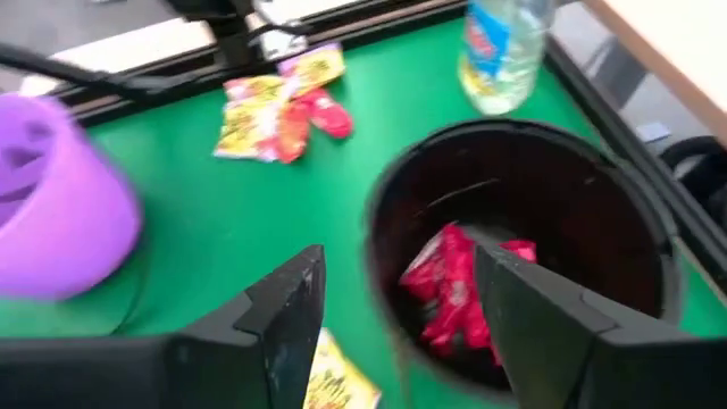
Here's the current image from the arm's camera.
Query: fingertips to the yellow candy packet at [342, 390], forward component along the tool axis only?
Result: 131 mm
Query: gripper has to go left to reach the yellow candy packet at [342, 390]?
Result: yes
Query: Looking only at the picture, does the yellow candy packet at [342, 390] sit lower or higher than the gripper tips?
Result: lower
